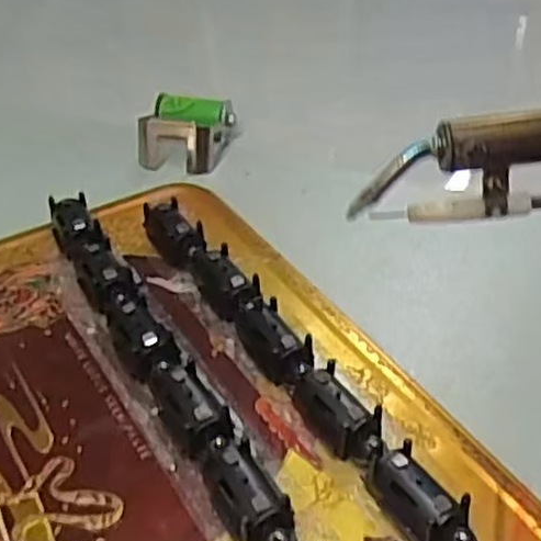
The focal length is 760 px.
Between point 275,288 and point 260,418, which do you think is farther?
point 275,288

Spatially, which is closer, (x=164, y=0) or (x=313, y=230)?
(x=313, y=230)

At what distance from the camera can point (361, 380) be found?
9.83 inches

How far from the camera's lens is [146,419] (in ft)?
0.776

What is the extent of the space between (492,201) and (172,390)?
10.9cm

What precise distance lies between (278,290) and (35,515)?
11.8 cm

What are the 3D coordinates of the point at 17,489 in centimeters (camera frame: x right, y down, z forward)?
(-7.3, 6.3, 21.9)

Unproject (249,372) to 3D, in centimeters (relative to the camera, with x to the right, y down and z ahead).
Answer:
(-0.7, 3.4, 25.2)

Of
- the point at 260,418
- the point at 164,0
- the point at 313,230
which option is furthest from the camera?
the point at 164,0

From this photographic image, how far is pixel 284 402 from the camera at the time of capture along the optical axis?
24.0cm

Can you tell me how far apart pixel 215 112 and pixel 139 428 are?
206mm

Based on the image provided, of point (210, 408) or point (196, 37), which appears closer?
point (210, 408)

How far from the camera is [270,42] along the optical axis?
0.828 m

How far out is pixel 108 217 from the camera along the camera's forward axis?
324 millimetres

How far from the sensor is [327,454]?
0.733 feet

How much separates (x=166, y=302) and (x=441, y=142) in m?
0.130

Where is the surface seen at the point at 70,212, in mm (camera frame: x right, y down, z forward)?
(-79, -23, 308)

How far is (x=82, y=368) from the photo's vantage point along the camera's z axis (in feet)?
0.841

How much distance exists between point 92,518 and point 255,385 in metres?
0.066

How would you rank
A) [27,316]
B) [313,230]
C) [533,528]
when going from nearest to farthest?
[533,528], [27,316], [313,230]

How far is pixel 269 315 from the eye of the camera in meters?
0.257

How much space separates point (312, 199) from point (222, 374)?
0.441ft

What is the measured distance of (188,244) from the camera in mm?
295
